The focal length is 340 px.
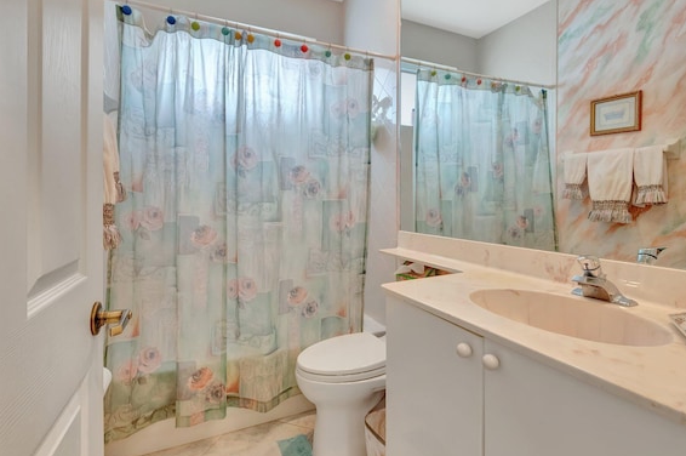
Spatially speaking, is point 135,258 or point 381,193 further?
point 381,193

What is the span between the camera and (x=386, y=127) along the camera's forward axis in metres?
1.90

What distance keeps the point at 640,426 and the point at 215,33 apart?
74.5 inches

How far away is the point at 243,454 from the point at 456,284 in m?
1.31

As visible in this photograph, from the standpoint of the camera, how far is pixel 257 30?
159cm

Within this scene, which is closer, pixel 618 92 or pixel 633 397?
pixel 633 397

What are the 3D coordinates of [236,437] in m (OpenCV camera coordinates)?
(-0.53, 1.04, 1.72)

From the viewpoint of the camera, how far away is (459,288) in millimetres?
1009

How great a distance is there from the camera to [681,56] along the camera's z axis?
2.62 ft

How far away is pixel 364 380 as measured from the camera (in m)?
1.44

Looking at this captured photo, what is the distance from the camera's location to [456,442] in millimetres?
779

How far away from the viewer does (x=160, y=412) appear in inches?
62.5

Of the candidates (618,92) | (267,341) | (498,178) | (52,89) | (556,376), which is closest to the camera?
(52,89)

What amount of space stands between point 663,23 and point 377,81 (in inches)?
49.7

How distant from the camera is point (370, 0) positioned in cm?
200

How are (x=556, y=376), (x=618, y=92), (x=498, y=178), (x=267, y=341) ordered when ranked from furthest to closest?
(x=267, y=341) → (x=498, y=178) → (x=618, y=92) → (x=556, y=376)

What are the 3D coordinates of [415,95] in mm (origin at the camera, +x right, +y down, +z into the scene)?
(375, -691, 1724)

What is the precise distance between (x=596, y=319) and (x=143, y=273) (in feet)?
5.36

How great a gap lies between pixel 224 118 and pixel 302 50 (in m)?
0.54

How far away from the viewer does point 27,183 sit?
414 mm

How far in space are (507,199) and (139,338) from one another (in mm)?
1658

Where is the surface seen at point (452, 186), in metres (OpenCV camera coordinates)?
(0.52, -0.20, 1.59)

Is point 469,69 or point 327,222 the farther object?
point 327,222
